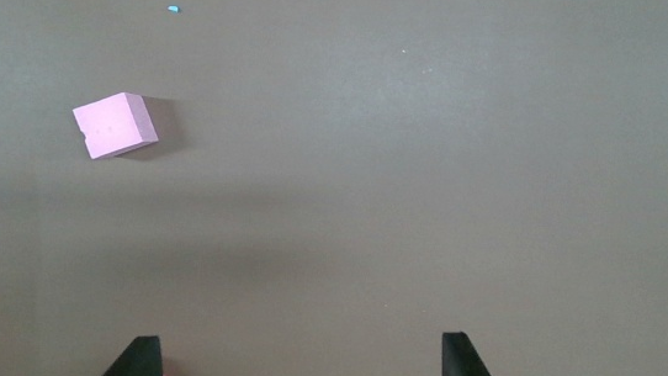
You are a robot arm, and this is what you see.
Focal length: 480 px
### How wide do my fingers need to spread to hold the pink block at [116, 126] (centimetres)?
Maybe 7.3 cm.

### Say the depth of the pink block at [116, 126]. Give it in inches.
Maybe 21.0 in.

